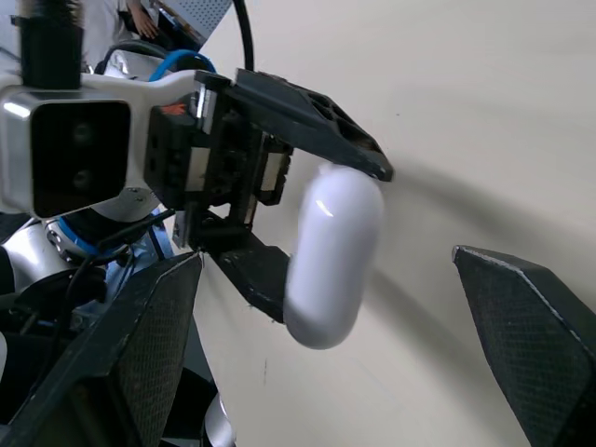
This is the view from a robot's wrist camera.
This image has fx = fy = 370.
Tell which is farther away: pixel (x=382, y=402) or pixel (x=336, y=303). -> Pixel (x=382, y=402)
What's the as-the-crow-flies distance from pixel (x=382, y=402) to pixel (x=30, y=187)? Use m. -> About 0.166 m
How far into the scene is pixel (x=330, y=103), counting from the camera? Use m. -> About 0.120 m
Pixel (x=42, y=93) is how far from the camera? Use m. -> About 0.117 m
Answer this for the image: pixel (x=329, y=318) closer to the camera than pixel (x=216, y=308)? Reply YES or NO. -> YES
How far does the camera sit from pixel (x=30, y=187)? Use m. -> About 0.115 m
How far are pixel (x=42, y=93) and pixel (x=216, y=308) from each other? Use m. -> About 0.197 m
